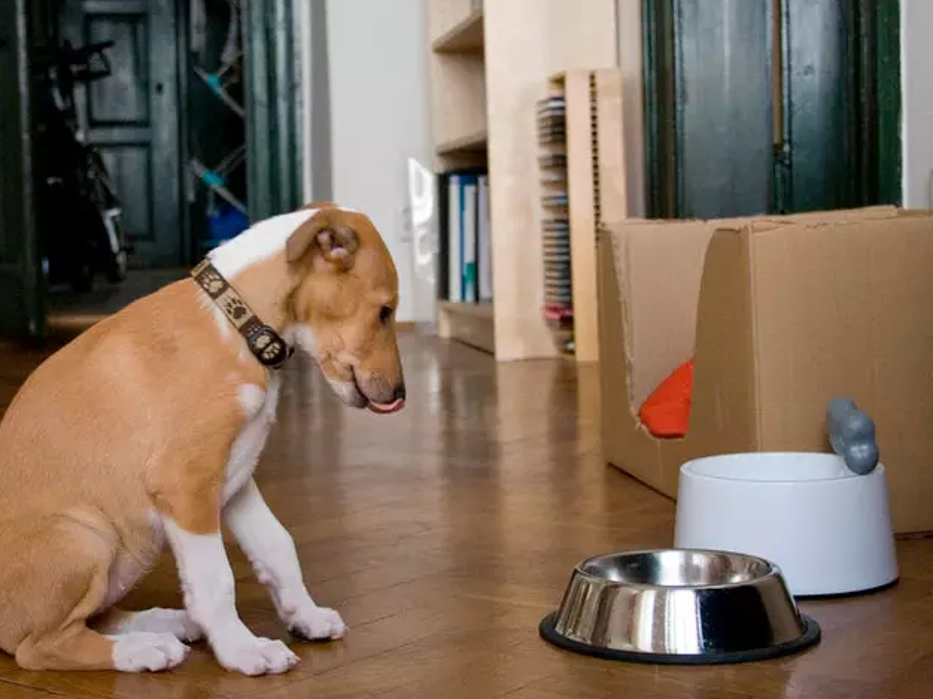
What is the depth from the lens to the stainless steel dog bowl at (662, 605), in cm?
145.3
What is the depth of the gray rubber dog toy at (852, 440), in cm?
167.5
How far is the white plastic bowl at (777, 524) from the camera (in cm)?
163.0
